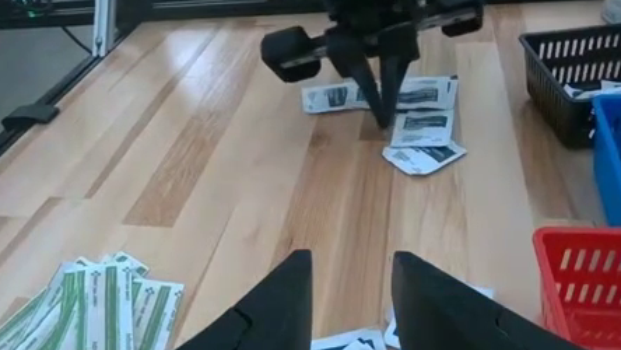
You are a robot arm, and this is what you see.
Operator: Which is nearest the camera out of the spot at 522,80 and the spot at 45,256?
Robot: The spot at 45,256.
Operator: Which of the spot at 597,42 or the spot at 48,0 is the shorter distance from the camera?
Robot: The spot at 597,42.
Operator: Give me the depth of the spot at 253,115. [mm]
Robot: 456 millimetres.
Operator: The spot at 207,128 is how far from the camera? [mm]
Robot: 449 millimetres.
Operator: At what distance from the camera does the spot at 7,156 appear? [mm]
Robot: 460 millimetres.
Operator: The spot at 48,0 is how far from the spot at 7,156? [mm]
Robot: 386 millimetres.
